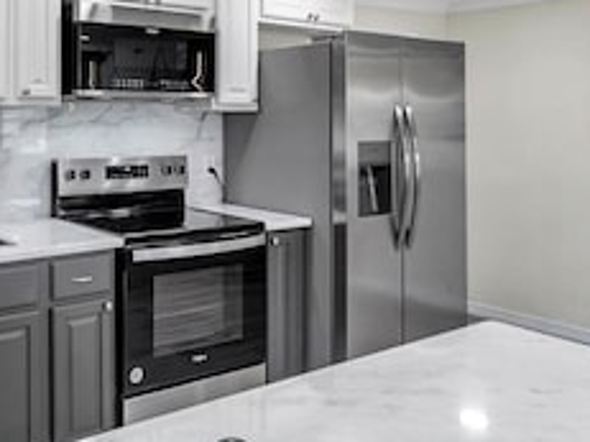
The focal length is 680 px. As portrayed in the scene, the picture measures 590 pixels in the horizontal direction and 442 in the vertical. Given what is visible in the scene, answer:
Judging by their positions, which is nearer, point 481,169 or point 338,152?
point 338,152

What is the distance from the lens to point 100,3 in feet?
9.43

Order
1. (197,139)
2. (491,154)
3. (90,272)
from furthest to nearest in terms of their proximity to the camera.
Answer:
(491,154)
(197,139)
(90,272)

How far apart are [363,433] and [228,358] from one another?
2054 millimetres

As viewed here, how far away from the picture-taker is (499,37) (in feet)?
17.7

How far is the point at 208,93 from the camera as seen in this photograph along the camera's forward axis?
3417 millimetres

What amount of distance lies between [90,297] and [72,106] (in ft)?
3.52

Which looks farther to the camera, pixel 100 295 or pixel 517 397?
pixel 100 295

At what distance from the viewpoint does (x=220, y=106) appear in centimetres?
357

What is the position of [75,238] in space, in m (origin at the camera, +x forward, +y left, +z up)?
(2.68, 0.88, -0.08)

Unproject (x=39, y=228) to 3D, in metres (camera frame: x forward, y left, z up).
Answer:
(2.87, 1.11, -0.05)

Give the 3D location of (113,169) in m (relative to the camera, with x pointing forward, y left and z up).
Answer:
(3.41, 0.93, 0.26)

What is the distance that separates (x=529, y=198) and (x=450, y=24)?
1405mm

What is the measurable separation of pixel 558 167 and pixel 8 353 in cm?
403

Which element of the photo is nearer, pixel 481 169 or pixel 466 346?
pixel 466 346

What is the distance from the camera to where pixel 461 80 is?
13.6 ft

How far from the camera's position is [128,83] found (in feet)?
9.95

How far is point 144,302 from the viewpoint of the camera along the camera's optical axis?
9.35 feet

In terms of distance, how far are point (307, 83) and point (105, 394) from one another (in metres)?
1.80

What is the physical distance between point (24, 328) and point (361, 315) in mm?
1780

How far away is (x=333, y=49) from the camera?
3435mm

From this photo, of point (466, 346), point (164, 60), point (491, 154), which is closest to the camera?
point (466, 346)

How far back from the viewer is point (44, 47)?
2.75m
